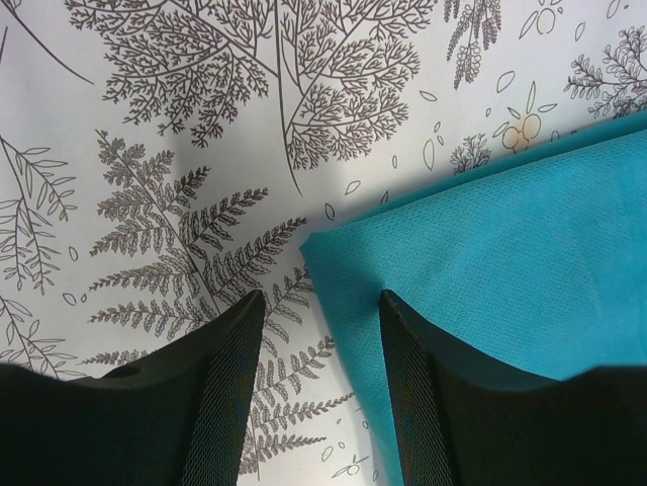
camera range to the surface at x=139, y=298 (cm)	14
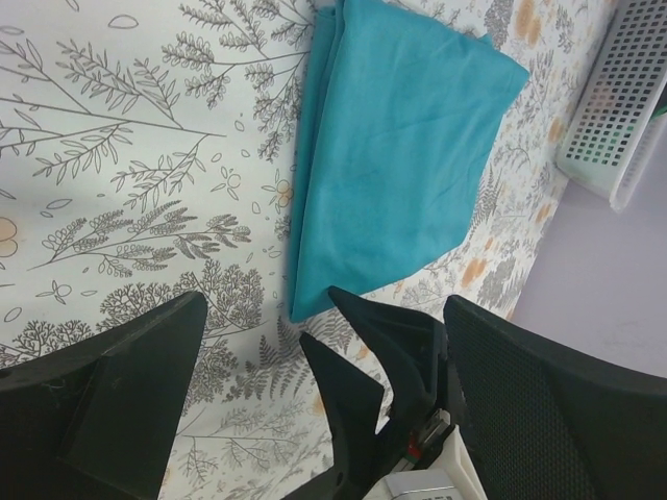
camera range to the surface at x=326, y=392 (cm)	28
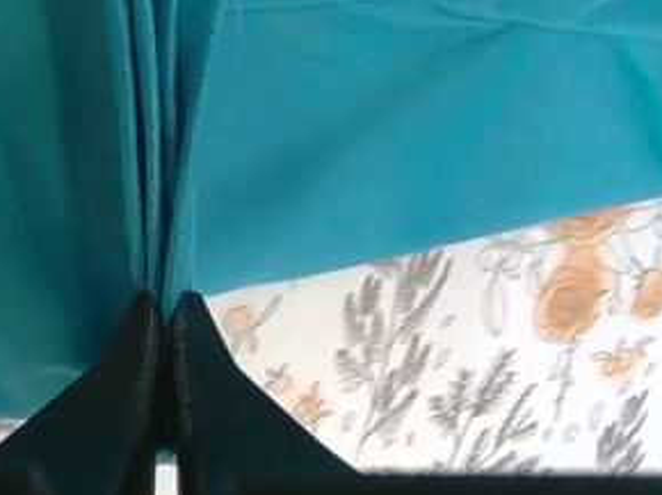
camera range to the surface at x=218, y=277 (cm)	24
